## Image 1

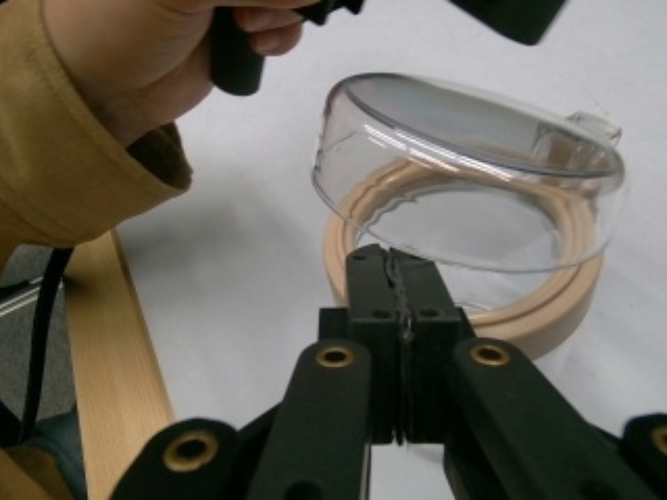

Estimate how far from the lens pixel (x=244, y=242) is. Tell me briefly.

The distance between the lens and pixel (x=244, y=242) is 0.278 metres.

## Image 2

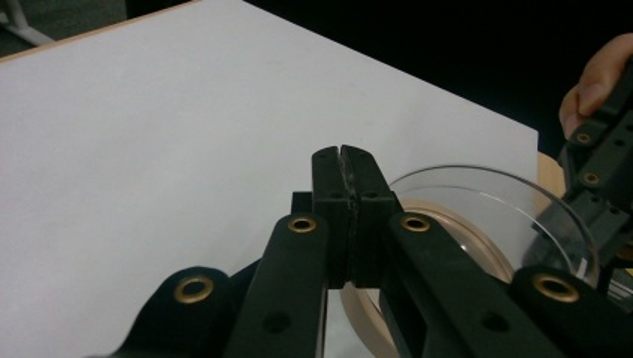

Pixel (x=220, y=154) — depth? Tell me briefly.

The distance from the camera to pixel (x=220, y=154) is 0.279 metres.

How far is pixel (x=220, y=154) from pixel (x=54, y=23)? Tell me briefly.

Straight-line distance, pixel (x=220, y=154) to pixel (x=54, y=23): 2.088 metres.

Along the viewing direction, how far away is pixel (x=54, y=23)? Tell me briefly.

The camera depth at pixel (x=54, y=23) is 1.699 metres.

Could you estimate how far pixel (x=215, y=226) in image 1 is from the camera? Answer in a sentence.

From where the picture was taken, pixel (x=215, y=226) in image 1 is about 0.292 metres away.

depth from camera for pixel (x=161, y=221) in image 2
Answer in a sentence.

The camera sees pixel (x=161, y=221) in image 2 at a depth of 0.223 metres.

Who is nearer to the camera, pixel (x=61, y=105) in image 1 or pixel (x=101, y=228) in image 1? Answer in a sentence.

In the comparison between pixel (x=61, y=105) in image 1 and pixel (x=101, y=228) in image 1, the closer to the camera is pixel (x=61, y=105) in image 1.

